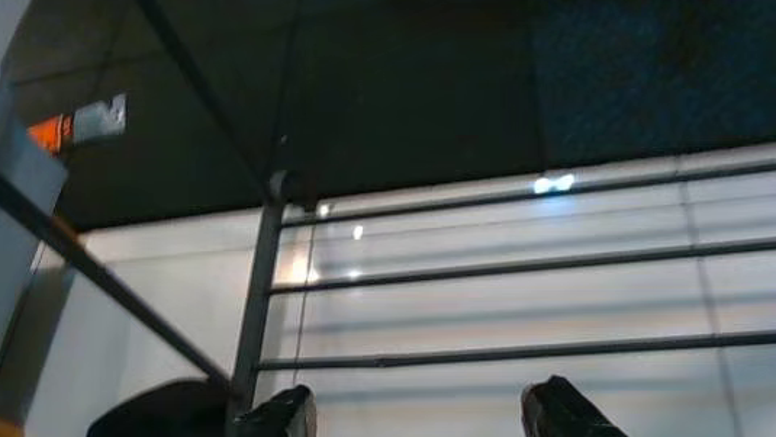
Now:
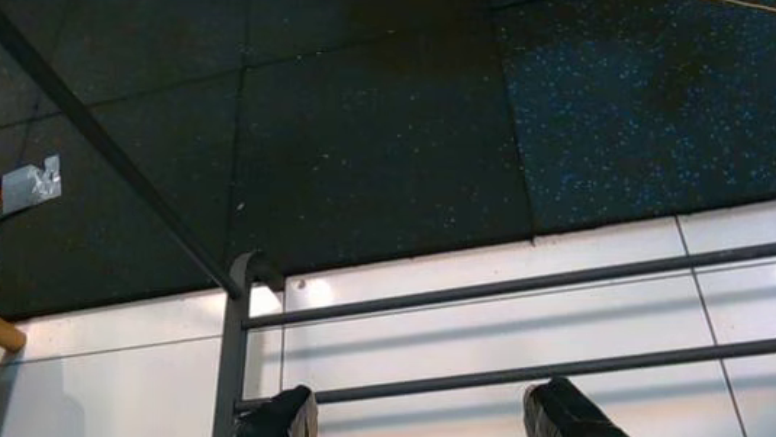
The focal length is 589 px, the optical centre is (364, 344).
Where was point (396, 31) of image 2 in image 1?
out of view
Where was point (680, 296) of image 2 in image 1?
[673, 224]
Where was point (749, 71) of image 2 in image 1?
[757, 29]
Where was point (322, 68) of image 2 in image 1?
[366, 24]
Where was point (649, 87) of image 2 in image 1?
[662, 43]
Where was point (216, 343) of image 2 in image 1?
[252, 254]
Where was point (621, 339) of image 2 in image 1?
hidden
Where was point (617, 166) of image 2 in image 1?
[625, 110]
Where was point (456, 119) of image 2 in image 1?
[482, 69]
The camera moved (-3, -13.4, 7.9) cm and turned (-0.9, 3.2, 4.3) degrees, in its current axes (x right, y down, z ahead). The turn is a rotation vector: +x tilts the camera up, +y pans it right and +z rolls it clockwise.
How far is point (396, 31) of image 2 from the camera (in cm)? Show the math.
Same point in image 1: out of view, so can't triangulate
Depth: about 91.0 cm
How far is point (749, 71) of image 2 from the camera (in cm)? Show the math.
Same point in image 1: (757, 29)
Lens distortion: small
With the camera's turn undone = (757, 29) rotated by (0.9, -3.2, -4.3) degrees = (690, 1)
Disparity in y = 1 - 71 = -70 px
Pixels from centre = 1 - 344 = -343 px
Depth = (focal length * move down - pixels from centre * move ahead) / disparity = (589 * (-13.4) - (-343) * 7.9) / (-70) = (-7892.6 - (-2709.7)) / (-70) = -5182.9 / (-70) = 74.0 cm
